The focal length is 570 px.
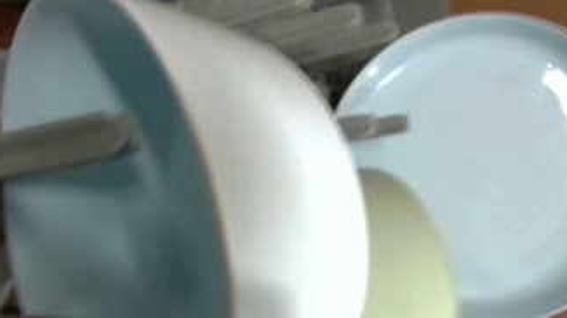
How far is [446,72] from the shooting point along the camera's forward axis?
347mm

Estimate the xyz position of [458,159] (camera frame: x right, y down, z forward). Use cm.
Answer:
(10.9, 0.0, 35.0)

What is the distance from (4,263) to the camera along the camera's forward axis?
182 mm

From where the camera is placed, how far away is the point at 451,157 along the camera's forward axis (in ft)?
1.15

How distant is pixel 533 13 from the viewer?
1.558 feet

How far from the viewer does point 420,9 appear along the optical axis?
1.365ft

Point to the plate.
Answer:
(524, 171)

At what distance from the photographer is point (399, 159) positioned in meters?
0.35

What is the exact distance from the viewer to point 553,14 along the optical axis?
1.533ft

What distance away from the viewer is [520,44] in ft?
1.12

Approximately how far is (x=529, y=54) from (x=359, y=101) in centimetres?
10.7

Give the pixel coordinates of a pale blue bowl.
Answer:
(190,204)

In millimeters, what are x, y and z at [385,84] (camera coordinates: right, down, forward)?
(62, -45, 346)
